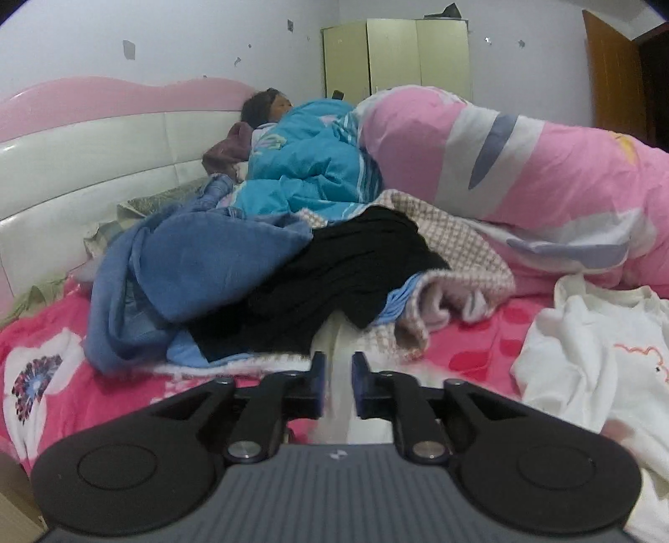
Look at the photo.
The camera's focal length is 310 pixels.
range to the point at (273, 289): 35 cm
measured depth of the point at (381, 289): 34 cm
the point at (533, 195) or the point at (292, 31) in front: the point at (533, 195)
closer to viewer the point at (535, 75) vs the point at (366, 183): the point at (366, 183)
the point at (205, 163) z-depth: 104 cm
the point at (273, 289) / the point at (205, 163) distance: 94 cm
estimated 3D distance, the point at (292, 31) to the point at (535, 75): 191 cm
the point at (533, 195) → the point at (366, 183) length: 40 cm
